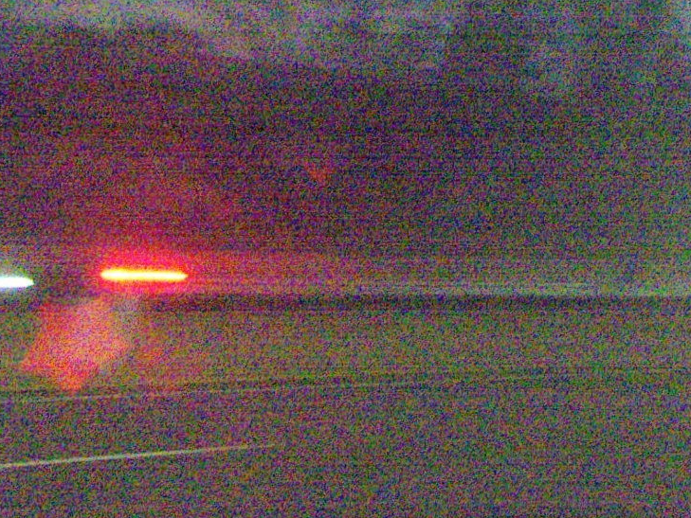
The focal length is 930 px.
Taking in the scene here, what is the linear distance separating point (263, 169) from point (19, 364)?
3012 centimetres

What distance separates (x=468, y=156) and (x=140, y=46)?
1723cm

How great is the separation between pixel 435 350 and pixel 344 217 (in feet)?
93.1

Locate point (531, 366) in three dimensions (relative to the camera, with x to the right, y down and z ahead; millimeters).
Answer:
(3003, 1683, 14870)

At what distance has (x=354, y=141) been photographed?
158 ft

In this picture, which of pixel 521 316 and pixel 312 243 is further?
pixel 312 243

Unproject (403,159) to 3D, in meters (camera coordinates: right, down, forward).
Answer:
(2.97, -4.82, 47.34)

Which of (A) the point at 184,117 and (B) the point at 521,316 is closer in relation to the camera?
(B) the point at 521,316

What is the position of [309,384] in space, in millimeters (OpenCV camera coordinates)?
(-416, 1532, 12216)

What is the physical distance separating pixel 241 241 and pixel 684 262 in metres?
22.0

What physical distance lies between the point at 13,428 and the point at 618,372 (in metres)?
8.02

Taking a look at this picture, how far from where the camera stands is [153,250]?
37.0 m

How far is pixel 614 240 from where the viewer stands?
47.7 meters

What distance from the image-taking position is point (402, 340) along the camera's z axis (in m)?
14.4

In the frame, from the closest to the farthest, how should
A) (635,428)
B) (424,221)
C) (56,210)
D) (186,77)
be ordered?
1. (635,428)
2. (56,210)
3. (424,221)
4. (186,77)

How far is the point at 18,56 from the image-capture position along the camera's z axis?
157 ft

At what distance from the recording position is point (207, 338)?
1352 centimetres

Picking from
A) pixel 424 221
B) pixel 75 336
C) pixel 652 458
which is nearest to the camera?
pixel 652 458

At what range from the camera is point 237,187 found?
136 feet

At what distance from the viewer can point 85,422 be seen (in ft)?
31.0

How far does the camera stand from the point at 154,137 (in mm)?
43395

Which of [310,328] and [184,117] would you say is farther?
[184,117]

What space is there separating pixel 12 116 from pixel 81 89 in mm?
3057
